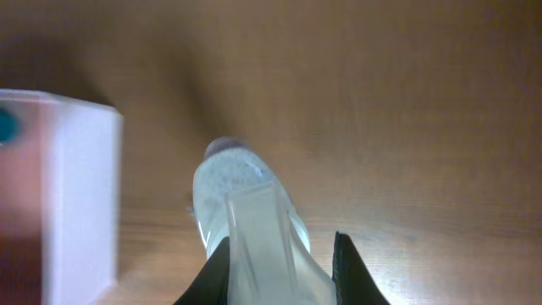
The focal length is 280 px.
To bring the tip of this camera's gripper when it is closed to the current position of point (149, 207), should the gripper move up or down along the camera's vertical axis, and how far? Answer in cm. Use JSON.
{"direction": "down", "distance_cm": 2.7}

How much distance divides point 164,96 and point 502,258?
415 millimetres

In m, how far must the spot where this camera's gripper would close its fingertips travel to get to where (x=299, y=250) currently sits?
0.019

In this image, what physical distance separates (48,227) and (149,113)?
0.168m

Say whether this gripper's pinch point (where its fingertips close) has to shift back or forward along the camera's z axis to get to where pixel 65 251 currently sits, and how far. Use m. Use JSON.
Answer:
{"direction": "forward", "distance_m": 0.122}

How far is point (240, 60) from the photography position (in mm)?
294

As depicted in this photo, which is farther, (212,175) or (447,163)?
(447,163)

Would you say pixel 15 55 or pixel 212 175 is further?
pixel 15 55

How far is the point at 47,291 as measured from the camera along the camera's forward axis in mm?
300

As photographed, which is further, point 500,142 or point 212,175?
point 500,142

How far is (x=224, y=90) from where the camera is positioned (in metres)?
0.295

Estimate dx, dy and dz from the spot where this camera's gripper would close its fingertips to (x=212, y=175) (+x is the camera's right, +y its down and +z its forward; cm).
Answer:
(-2.7, -2.3, 4.2)

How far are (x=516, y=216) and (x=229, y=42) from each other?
370 millimetres

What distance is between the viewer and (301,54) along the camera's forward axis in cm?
29.5

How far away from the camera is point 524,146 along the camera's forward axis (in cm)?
30.1

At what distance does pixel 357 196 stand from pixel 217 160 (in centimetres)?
20.9

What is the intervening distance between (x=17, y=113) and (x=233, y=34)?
9.74 inches

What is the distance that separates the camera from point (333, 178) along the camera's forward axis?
0.300m

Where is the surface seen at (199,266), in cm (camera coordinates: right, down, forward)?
(-7.6, 12.7, 30.2)

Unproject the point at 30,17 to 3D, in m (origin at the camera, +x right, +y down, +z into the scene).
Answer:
(-0.254, -0.143, 0.291)

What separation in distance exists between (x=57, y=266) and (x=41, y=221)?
0.411 feet

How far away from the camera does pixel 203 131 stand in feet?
0.974

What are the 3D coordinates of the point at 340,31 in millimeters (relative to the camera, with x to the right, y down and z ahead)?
(77, -129, 294)

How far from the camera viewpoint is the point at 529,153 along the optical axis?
0.988ft

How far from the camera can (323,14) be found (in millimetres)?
294
